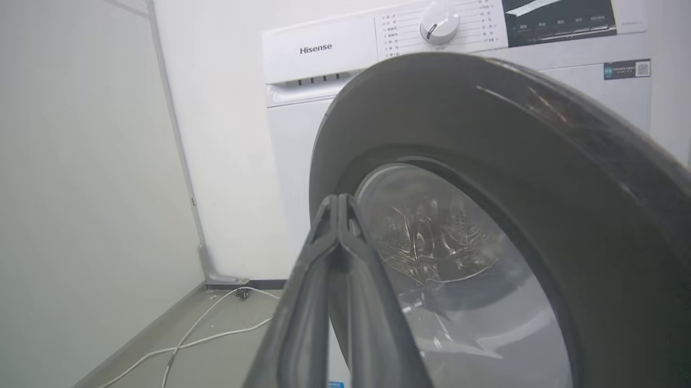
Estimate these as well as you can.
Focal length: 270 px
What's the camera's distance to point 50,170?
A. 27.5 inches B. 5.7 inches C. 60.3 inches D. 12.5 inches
A. 27.5 inches
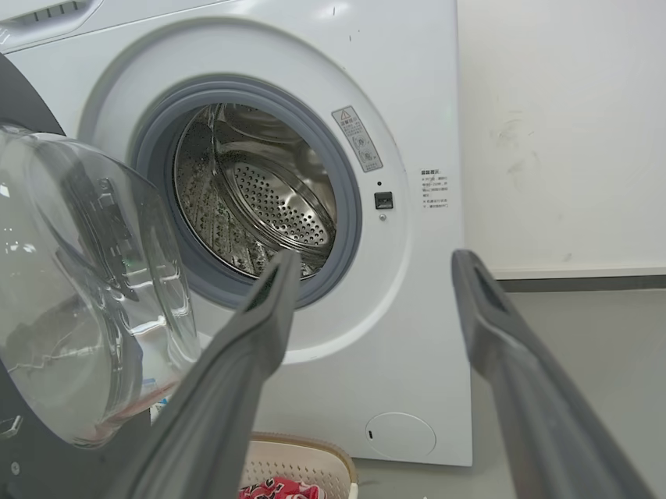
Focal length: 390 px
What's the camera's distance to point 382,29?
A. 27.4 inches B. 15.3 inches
B. 15.3 inches
